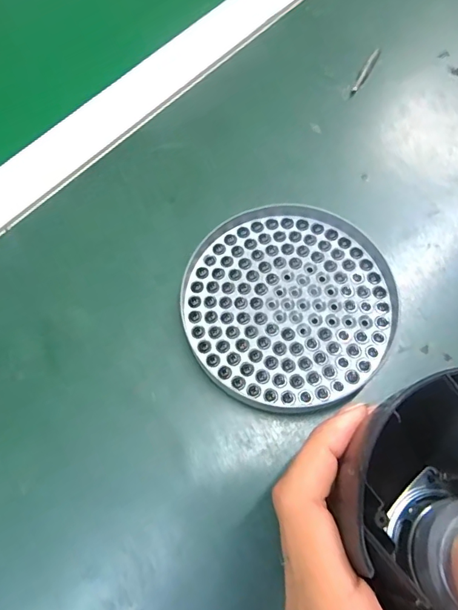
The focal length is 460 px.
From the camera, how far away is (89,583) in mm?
214

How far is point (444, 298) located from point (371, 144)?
0.380 ft

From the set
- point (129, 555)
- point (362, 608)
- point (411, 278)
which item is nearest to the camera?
point (362, 608)

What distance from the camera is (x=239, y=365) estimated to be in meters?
0.24

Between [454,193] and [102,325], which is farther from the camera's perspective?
[454,193]

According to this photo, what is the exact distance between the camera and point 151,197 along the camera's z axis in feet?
0.95

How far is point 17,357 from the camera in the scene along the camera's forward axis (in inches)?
10.08

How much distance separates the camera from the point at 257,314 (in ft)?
0.82

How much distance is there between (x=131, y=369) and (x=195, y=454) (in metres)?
0.06

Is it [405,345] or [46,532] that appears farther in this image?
[405,345]

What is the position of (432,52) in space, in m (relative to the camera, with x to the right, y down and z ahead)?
(0.148, -0.183, 0.335)

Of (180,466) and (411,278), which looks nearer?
(180,466)

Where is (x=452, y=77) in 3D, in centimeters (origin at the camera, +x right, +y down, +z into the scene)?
(15.8, -16.1, 32.6)

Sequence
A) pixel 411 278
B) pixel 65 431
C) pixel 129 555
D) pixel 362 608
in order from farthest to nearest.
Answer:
pixel 411 278
pixel 65 431
pixel 129 555
pixel 362 608

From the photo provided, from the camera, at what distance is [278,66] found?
32.5 cm

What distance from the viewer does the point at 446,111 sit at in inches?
12.43

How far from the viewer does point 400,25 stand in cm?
34.4

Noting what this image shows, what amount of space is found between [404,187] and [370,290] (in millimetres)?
84

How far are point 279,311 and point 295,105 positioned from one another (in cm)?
15.4

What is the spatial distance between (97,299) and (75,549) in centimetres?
12.8

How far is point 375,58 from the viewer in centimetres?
32.8

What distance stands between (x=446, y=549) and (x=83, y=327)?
0.20m

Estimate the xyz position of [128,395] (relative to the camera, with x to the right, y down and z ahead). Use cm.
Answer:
(-5.5, 4.9, 25.0)
